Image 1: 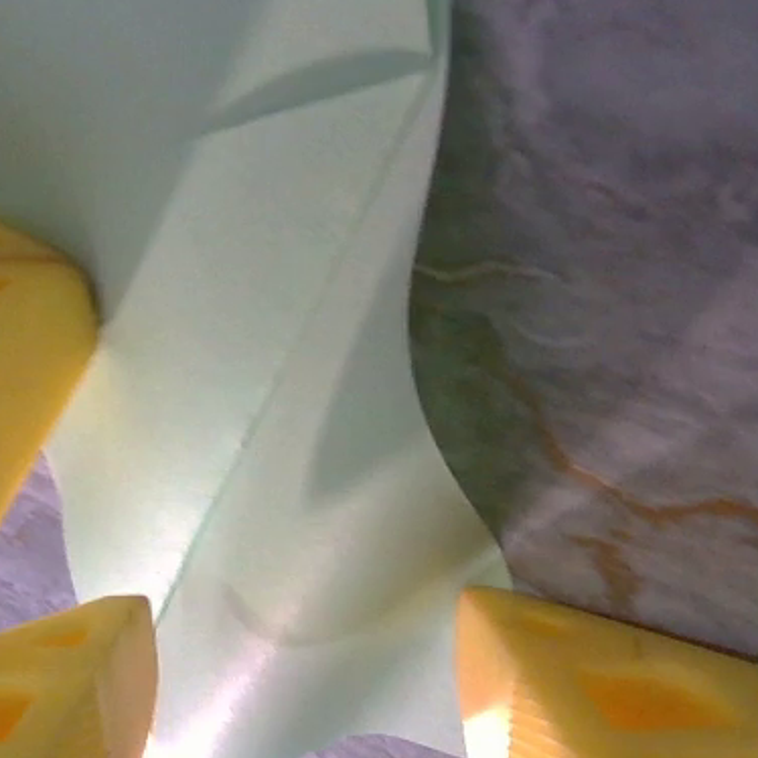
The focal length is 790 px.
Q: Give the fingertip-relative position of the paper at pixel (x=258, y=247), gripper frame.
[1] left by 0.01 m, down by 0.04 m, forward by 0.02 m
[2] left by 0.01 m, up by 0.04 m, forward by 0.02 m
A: [2] left by 0.01 m, up by 0.04 m, forward by 0.02 m
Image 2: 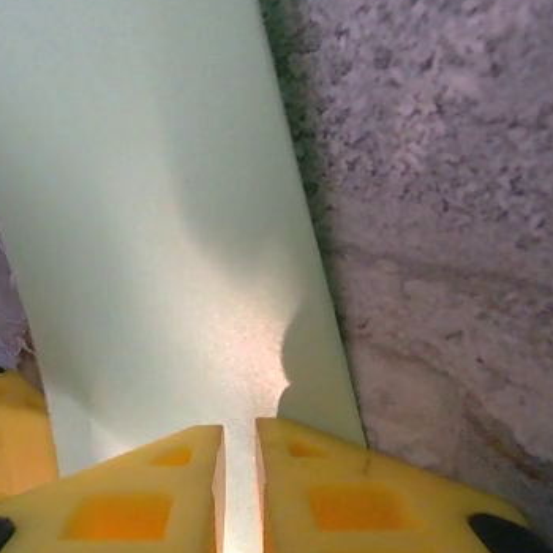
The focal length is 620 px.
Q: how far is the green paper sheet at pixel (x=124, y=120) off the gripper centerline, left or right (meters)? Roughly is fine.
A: left by 0.02 m
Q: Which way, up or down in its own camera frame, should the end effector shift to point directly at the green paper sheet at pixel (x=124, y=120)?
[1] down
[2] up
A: [2] up
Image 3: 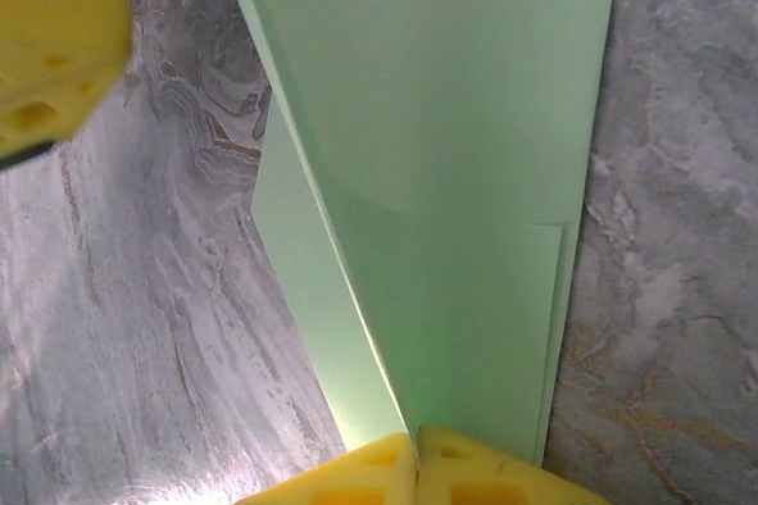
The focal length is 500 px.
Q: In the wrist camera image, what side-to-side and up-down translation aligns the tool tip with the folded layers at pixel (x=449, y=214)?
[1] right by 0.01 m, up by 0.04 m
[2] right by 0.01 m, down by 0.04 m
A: [1] right by 0.01 m, up by 0.04 m
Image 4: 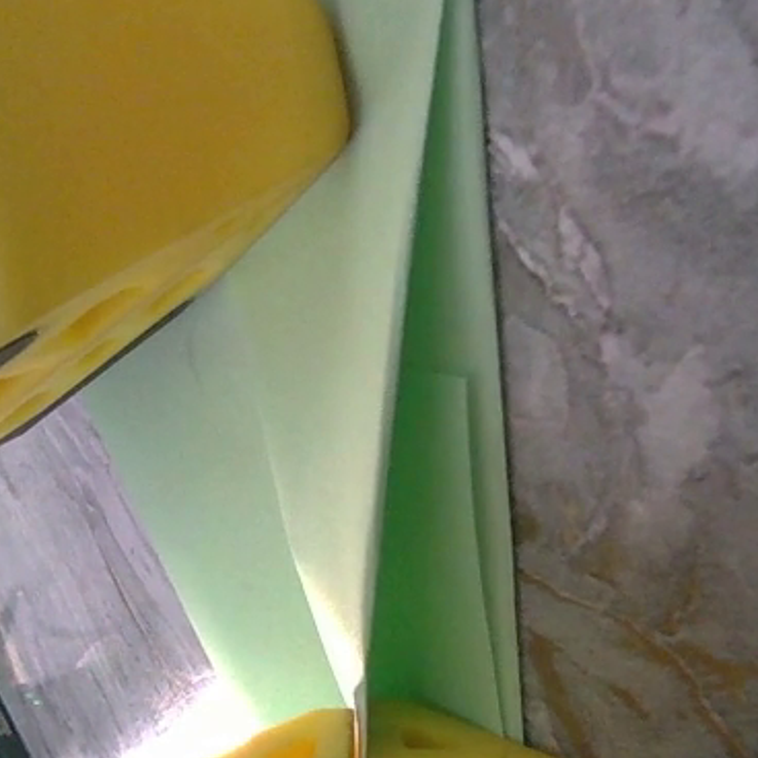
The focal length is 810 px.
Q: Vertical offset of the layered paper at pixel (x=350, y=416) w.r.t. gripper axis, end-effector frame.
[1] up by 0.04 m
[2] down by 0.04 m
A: [1] up by 0.04 m
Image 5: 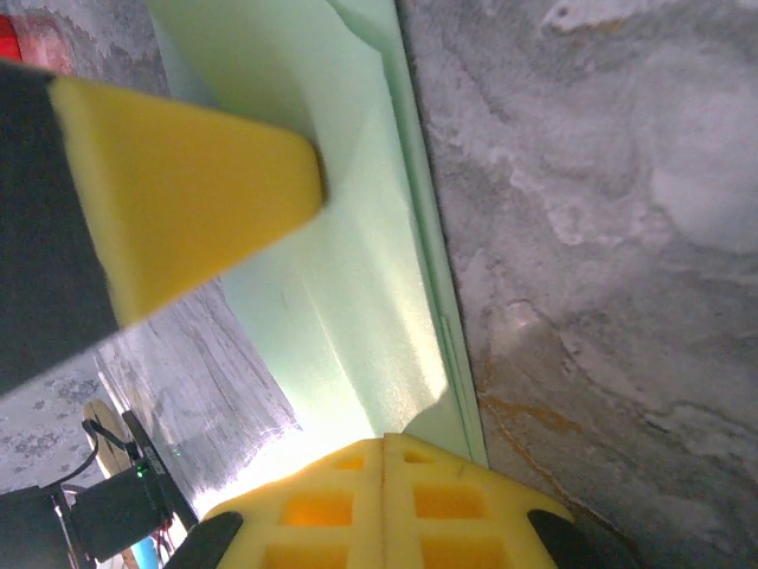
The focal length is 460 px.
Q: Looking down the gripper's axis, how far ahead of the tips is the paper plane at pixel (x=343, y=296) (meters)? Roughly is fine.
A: 0.01 m
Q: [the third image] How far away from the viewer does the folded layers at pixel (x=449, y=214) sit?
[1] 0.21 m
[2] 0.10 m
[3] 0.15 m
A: [2] 0.10 m
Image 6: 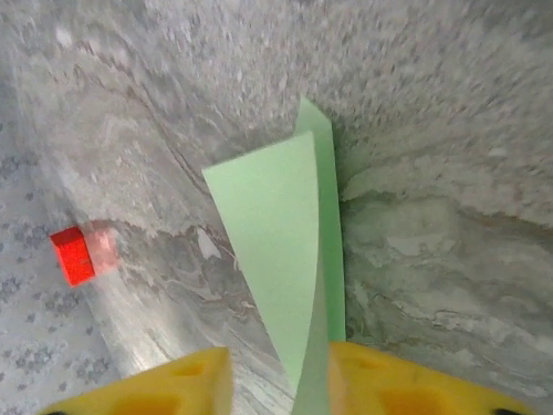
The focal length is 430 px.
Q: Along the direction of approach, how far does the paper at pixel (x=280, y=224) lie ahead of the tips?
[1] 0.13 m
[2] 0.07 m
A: [2] 0.07 m
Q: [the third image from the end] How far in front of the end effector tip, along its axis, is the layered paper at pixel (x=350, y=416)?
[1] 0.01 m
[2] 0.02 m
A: [1] 0.01 m
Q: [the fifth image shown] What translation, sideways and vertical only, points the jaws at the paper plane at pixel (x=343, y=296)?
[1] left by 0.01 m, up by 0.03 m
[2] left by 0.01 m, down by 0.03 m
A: [1] left by 0.01 m, up by 0.03 m
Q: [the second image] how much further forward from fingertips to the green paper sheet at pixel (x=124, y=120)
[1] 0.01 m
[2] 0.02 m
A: [2] 0.02 m
